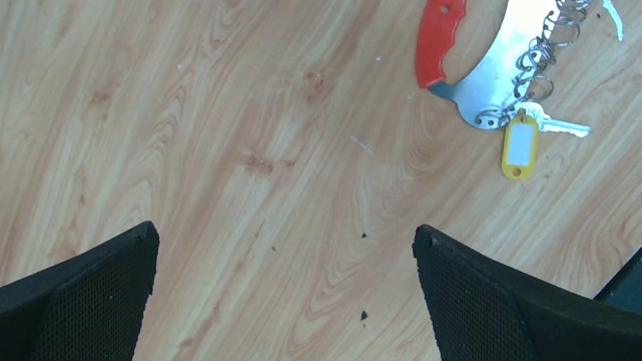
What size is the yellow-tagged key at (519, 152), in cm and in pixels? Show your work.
Real span ≈ 5.0 cm
Edge pixels: (516, 180), (524, 113)
Span in the image = √((524 − 516)² + (180 − 113)²) = 67 px
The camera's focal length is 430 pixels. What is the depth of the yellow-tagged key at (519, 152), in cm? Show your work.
Depth = focal length × real span ÷ span in the image = 430 × 5.0 ÷ 67 = 32.1 cm
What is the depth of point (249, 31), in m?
0.379
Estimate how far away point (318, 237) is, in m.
0.389
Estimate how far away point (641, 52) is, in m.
0.293
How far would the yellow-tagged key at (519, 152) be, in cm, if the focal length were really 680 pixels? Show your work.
Depth = focal length × real span ÷ span in the image = 680 × 5.0 ÷ 67 = 50.7 cm
